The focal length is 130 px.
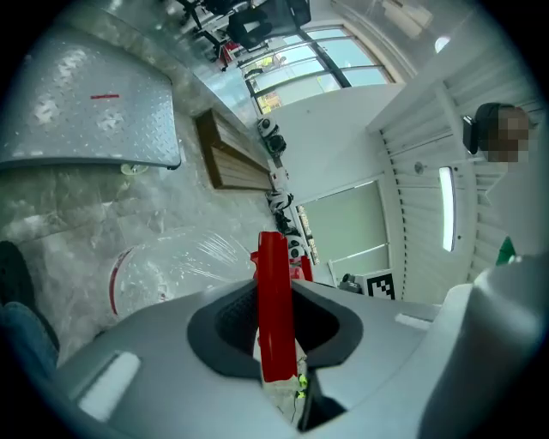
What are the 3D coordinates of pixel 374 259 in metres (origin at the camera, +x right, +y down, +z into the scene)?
(2.723, 1.148, 2.881)

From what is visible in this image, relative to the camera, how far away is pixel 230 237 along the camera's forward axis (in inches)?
39.64

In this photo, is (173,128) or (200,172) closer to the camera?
(173,128)

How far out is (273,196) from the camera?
7.774 ft

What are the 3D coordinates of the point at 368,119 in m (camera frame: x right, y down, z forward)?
(2.216, -2.274, 2.183)

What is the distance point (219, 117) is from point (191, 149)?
431 mm

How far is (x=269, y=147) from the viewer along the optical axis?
242.1cm

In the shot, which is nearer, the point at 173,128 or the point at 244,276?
the point at 173,128

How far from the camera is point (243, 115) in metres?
1.413

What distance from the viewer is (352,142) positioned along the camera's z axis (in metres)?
2.410

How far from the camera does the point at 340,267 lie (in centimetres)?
312.5

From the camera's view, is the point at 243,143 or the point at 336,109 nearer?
the point at 243,143

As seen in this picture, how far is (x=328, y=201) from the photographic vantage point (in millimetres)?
2892

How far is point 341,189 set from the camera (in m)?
2.696

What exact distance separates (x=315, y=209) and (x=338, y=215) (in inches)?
22.93

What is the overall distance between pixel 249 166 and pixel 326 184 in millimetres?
1875

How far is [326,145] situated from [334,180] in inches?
32.05
